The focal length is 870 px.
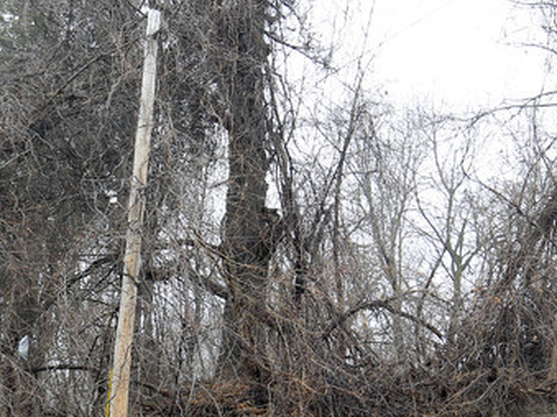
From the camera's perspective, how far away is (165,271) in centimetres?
1139

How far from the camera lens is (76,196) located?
1301 centimetres

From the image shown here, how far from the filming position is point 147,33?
36.1 ft

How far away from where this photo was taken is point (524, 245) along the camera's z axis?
14.7 metres

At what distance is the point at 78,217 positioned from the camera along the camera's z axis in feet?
42.0

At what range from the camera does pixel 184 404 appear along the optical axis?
1201 centimetres

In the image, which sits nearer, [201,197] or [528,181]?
[201,197]

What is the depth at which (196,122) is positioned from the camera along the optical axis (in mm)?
13292

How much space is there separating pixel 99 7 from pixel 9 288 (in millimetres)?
4474

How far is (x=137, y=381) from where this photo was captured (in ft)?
39.1

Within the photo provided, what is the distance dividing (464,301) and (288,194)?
3.51m

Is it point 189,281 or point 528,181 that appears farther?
point 528,181

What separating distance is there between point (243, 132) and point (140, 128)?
3.26 m

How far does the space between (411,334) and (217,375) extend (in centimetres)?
319

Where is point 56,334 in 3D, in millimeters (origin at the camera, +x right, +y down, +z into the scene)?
(-3100, 1745, 11794)

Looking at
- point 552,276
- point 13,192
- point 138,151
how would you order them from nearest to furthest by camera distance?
point 138,151
point 13,192
point 552,276

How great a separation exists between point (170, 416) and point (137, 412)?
1.71 ft

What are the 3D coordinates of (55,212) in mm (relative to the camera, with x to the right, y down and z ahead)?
(-3360, 48, 12839)

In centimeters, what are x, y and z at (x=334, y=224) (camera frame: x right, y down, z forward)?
(81, 26, 1341)

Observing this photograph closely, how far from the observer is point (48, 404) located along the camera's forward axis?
1231 cm

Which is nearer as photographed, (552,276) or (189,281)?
(189,281)

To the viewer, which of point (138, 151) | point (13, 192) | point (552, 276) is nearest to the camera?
point (138, 151)

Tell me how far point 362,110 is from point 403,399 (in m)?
4.37
